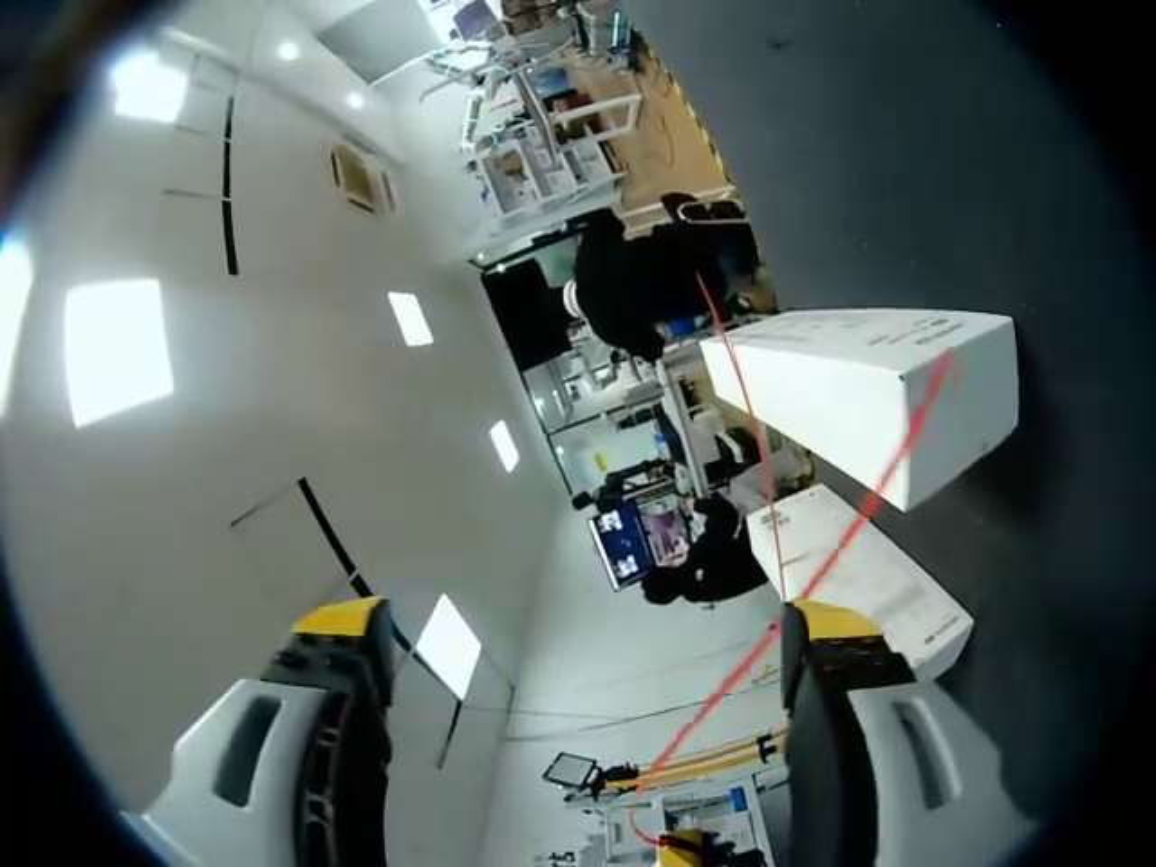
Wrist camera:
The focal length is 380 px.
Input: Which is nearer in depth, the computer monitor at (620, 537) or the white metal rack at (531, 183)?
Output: computer monitor
